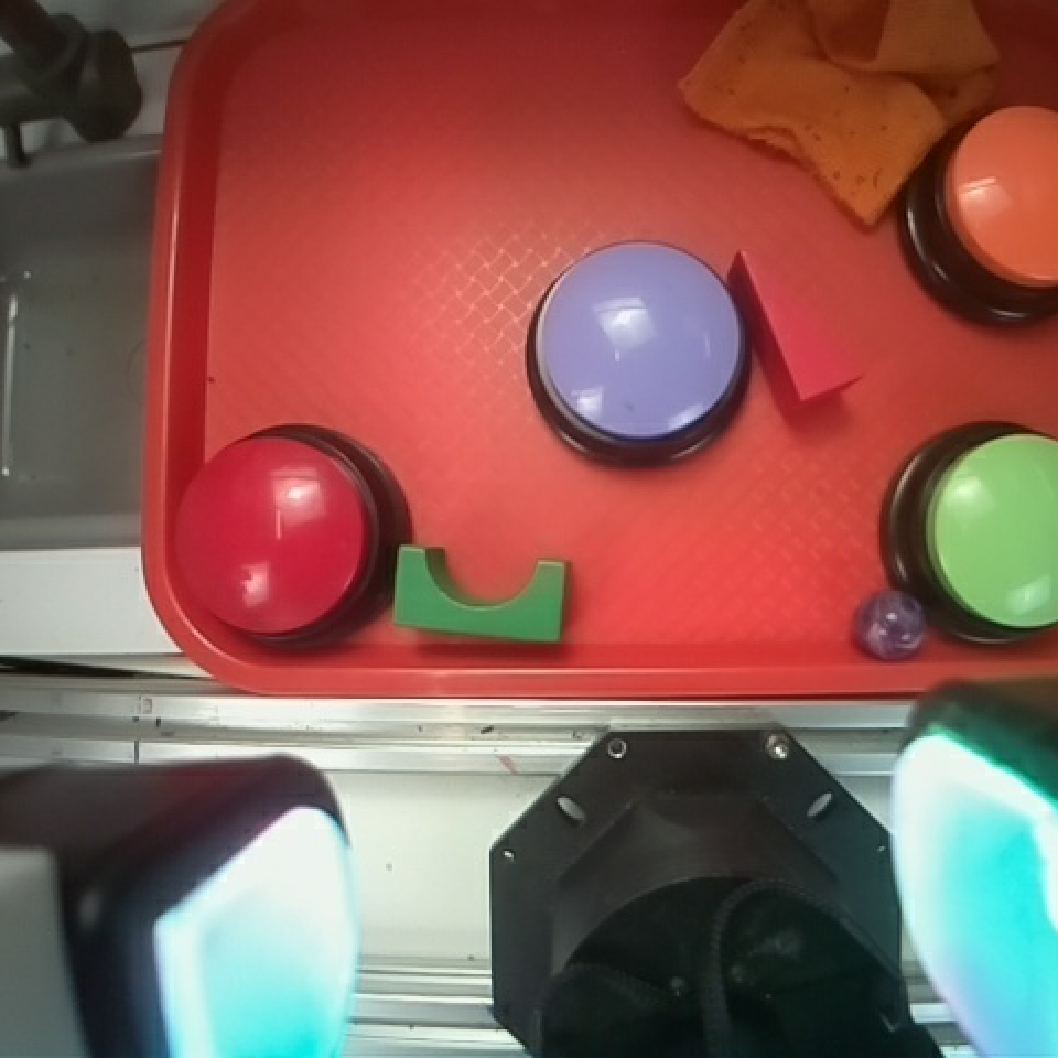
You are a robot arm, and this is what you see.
<question>the red button at <274, 534> broader than 10 centimetres
Answer yes or no.</question>
<answer>no</answer>
<question>depth of the small dark green arch-shaped block</question>
<answer>Along the camera's viewing axis, the small dark green arch-shaped block is 25.8 centimetres out.</answer>
<question>Estimate the distance that separates the small dark green arch-shaped block at <430, 605> and the red button at <274, 534>.</question>
<answer>Straight-line distance, the small dark green arch-shaped block at <430, 605> to the red button at <274, 534>: 5.9 centimetres.</answer>
<question>Tell me the distance from the viewpoint to the red button at <274, 534>.</question>
<answer>In this image, the depth of the red button at <274, 534> is roughly 25.0 centimetres.</answer>
